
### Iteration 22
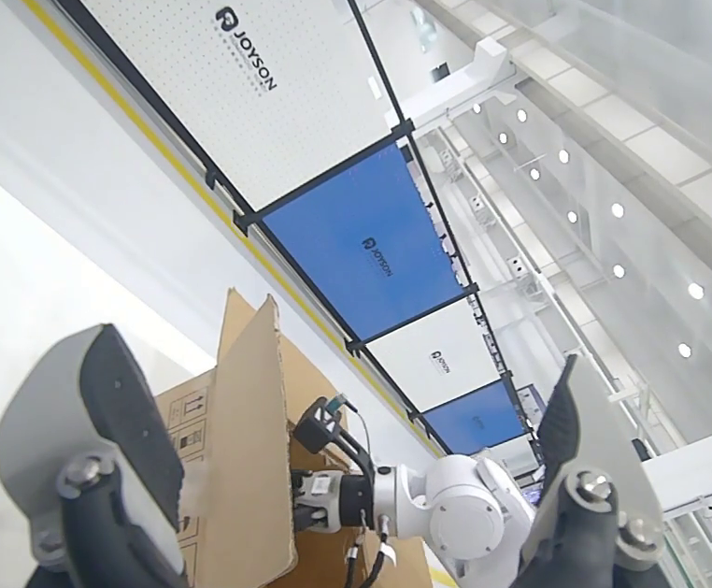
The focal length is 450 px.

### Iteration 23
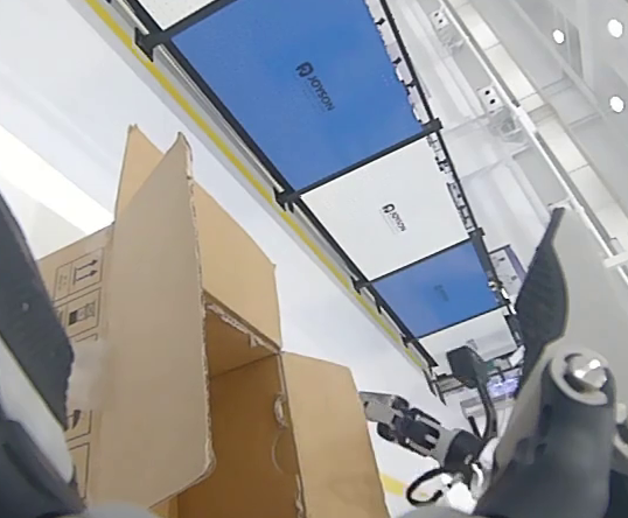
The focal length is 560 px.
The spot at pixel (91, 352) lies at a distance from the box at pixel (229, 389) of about 0.31 metres.
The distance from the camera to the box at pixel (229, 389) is 0.67 metres.
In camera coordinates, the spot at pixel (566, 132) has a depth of 7.93 metres.
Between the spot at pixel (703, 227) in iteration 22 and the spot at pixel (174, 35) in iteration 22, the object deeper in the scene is the spot at pixel (703, 227) in iteration 22.
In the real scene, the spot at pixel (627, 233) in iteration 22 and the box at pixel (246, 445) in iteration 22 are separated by 8.29 metres, point to point.
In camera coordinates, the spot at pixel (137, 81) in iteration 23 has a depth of 2.41 metres.
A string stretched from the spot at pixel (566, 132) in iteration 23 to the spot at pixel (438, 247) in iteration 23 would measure 4.55 metres.
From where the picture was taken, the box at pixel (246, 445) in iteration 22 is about 0.34 metres away.
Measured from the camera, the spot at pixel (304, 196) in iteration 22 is 2.76 metres away.
